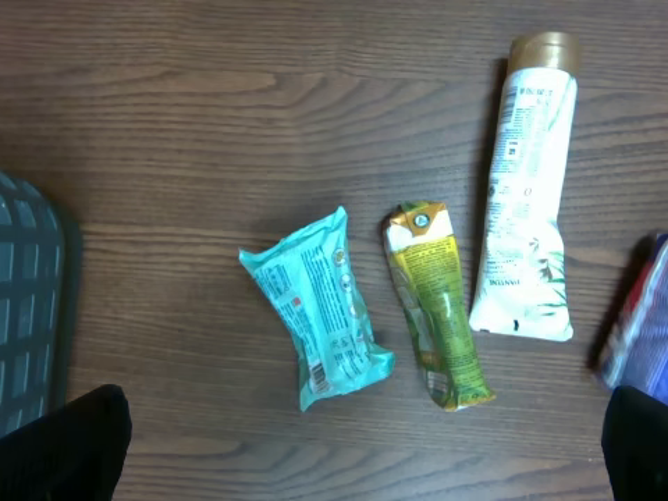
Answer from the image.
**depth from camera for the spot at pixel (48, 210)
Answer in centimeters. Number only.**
31.2

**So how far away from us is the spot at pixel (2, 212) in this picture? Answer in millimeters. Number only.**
263

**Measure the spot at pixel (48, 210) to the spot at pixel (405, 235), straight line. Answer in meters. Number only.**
0.239

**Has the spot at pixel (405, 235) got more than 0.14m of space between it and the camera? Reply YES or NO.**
YES.

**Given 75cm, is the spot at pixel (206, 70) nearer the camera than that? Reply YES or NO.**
YES.

